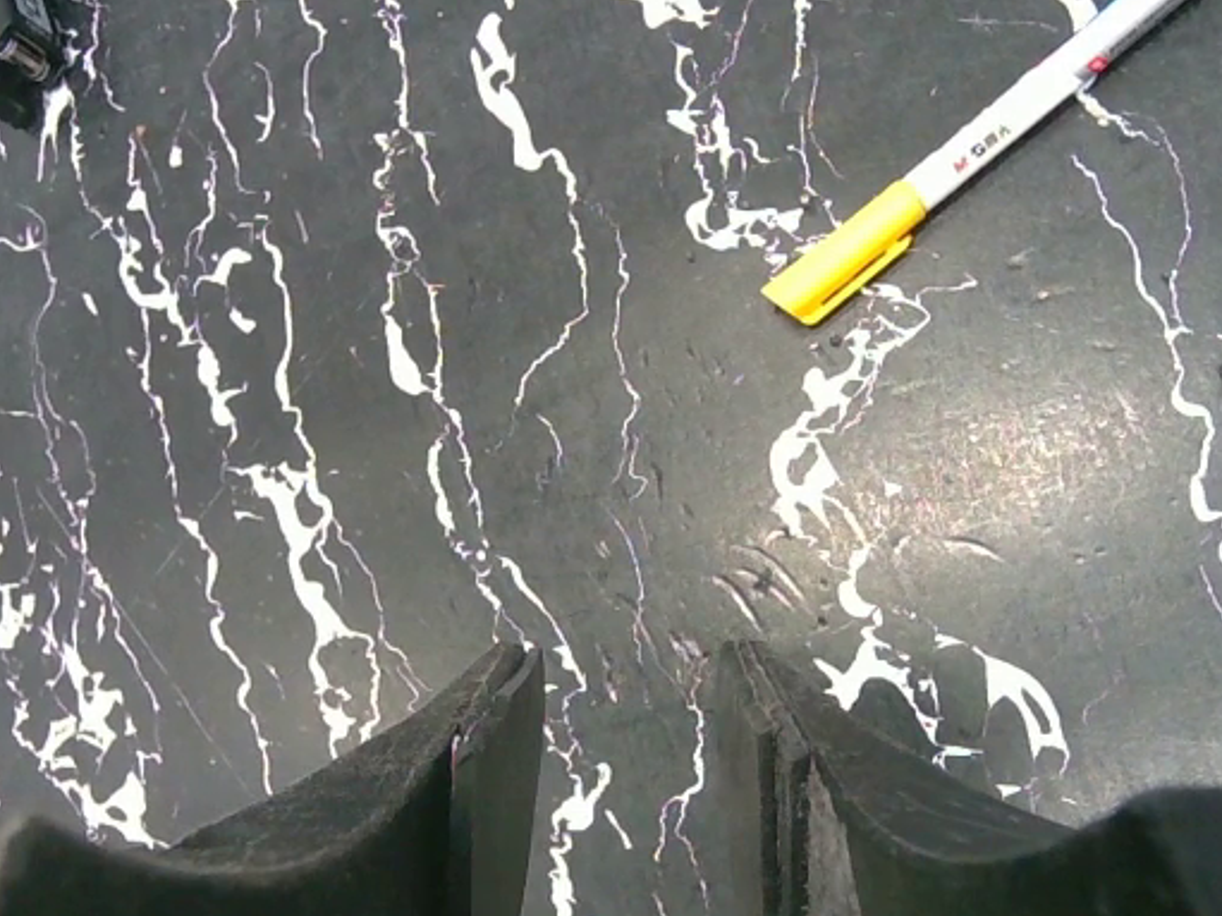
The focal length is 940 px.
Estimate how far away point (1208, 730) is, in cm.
20.3
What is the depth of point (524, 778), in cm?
12.7
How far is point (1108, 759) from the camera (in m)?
0.21
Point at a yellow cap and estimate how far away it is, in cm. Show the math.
Location: (874, 237)
Edges: (783, 309), (922, 200)
Apparent span = √((922 − 783)² + (309 − 200)²) = 177 px
Real span ≈ 4.1 cm
Depth = focal length × real span / apparent span = 940 × 4.1 / 177 = 21.8 cm
